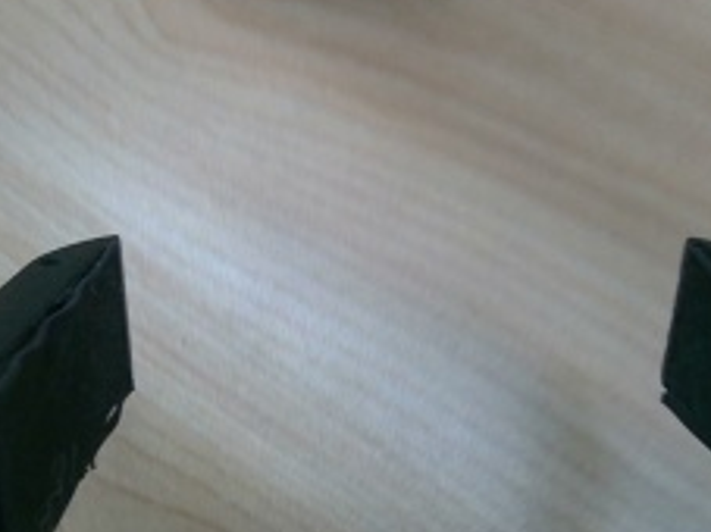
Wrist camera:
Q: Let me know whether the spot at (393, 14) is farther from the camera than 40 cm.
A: no
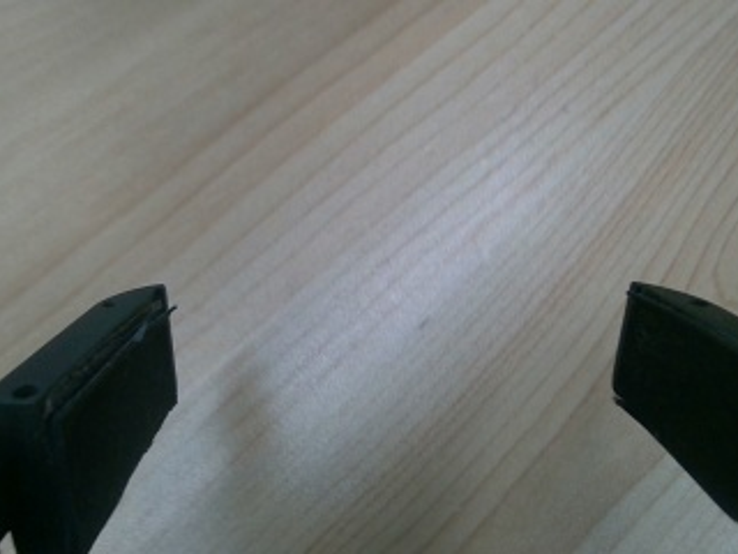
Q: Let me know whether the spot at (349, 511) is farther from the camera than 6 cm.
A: yes
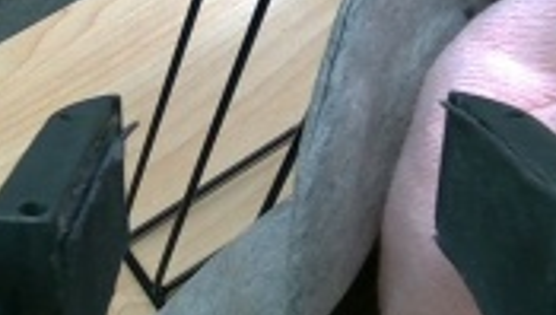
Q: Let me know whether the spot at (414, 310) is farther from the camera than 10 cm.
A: yes
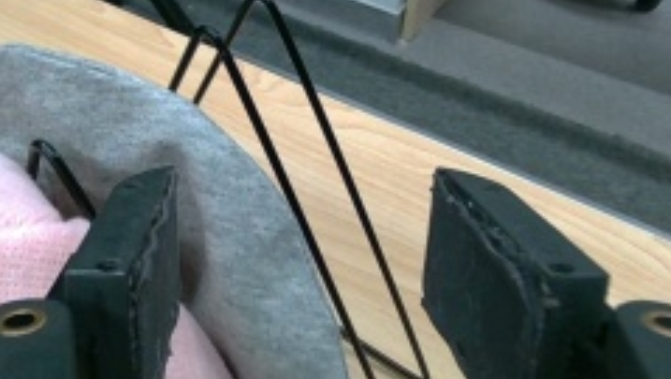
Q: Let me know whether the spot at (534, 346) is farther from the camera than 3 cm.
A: yes
